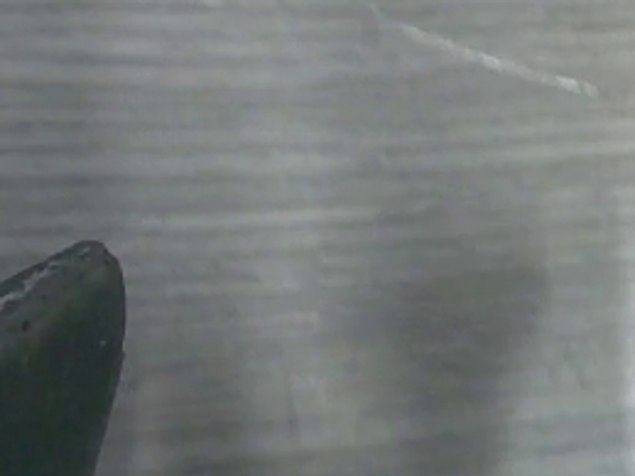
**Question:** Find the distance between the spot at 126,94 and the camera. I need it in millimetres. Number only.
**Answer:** 173

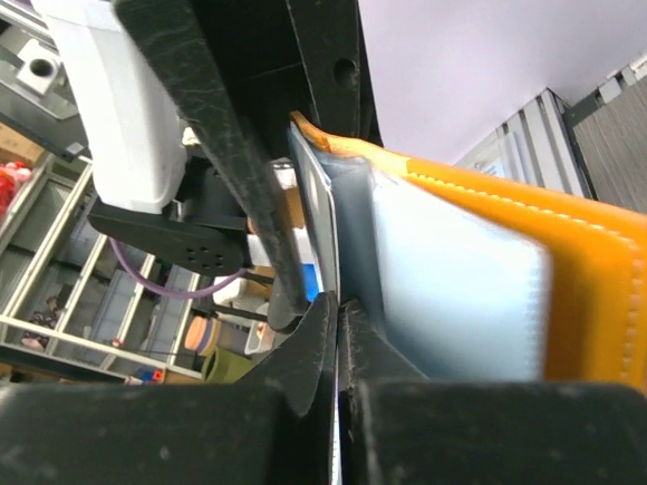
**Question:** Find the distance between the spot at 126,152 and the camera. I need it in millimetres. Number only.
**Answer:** 340

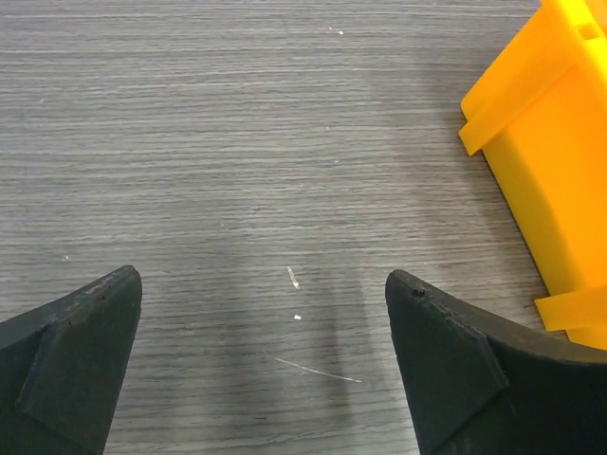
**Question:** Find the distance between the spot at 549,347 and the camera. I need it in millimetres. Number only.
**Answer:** 82

